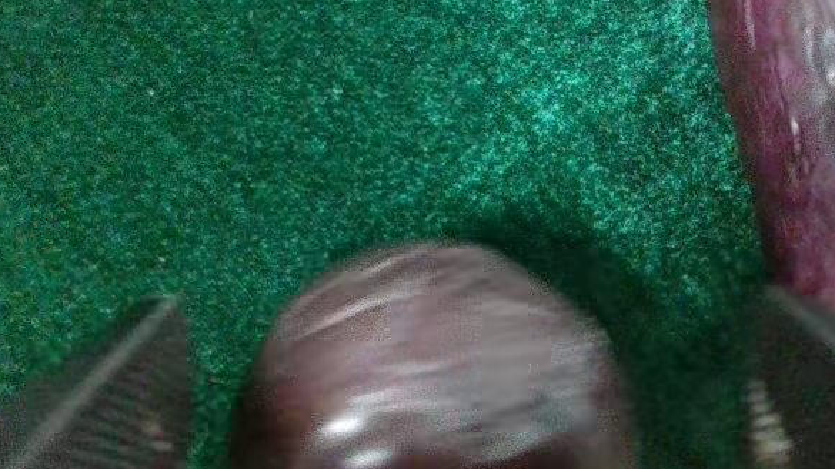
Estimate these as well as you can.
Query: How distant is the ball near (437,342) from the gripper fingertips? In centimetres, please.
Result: 0.8 centimetres.
